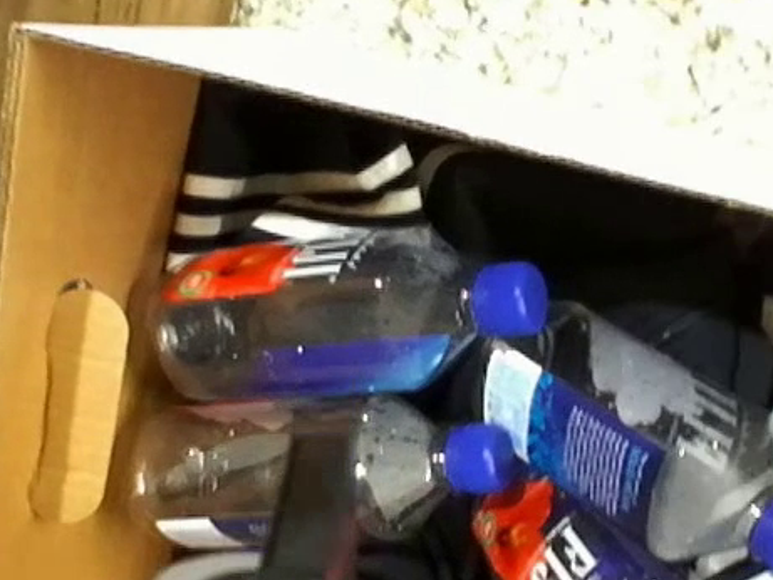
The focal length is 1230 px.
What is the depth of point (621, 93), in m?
0.63
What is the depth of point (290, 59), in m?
0.52
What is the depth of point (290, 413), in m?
0.56
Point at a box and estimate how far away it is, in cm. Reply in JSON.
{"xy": [94, 150], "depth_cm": 49.0}
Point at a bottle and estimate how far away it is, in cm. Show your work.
Position in the image: (326, 317)
Edge pixels: (344, 236), (356, 393)
Size in pixels = √((356 - 344)² + (393 - 236)²) = 157 px
Actual size ≈ 6.8 cm
Depth = focal length × actual size / size in pixels = 1230 × 6.8 / 157 = 53.3 cm
